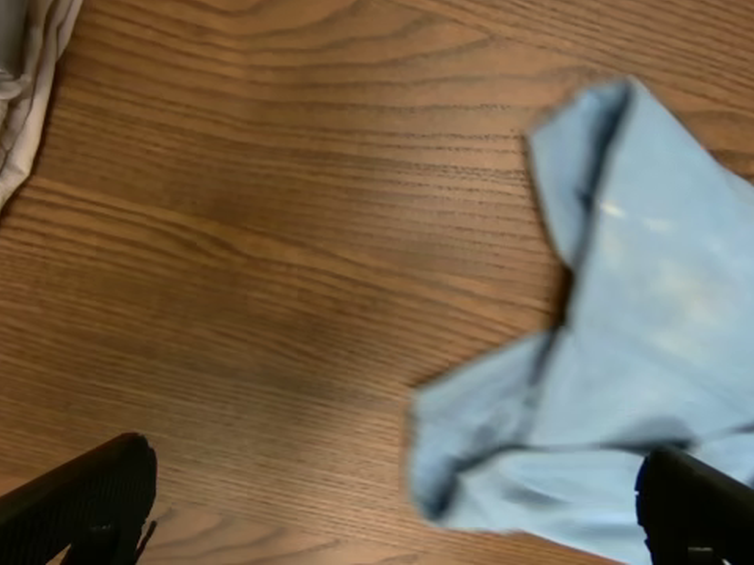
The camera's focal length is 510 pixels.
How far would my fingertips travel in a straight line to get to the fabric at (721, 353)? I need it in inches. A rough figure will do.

9 in

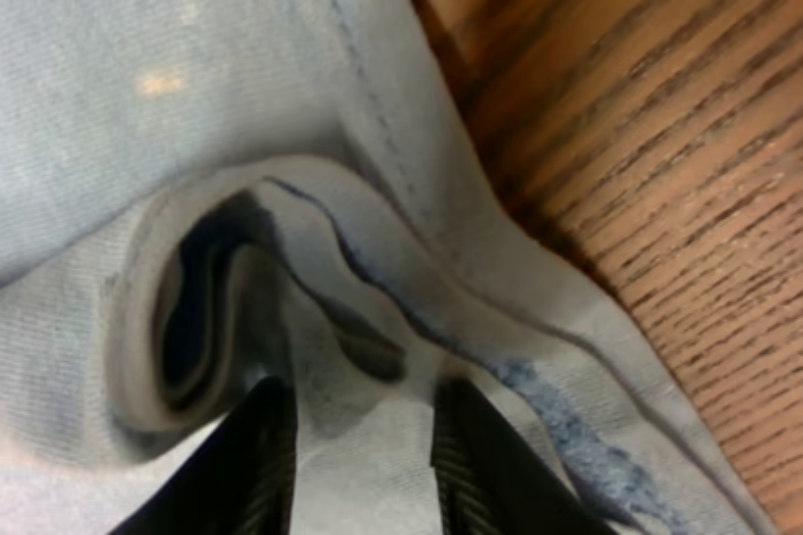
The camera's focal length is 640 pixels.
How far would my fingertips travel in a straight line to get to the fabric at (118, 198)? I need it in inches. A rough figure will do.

2 in

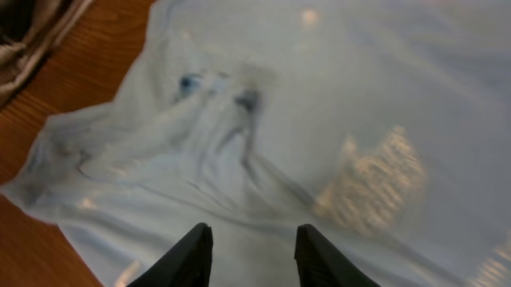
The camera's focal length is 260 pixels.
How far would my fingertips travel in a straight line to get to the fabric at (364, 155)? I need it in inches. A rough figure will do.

5 in

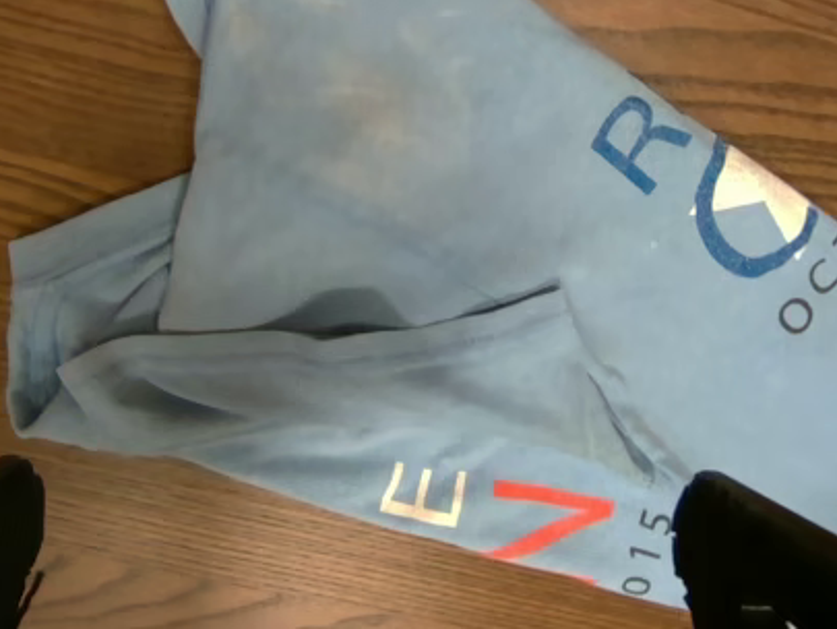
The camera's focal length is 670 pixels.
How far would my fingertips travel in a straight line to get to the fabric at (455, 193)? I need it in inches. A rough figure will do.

7 in

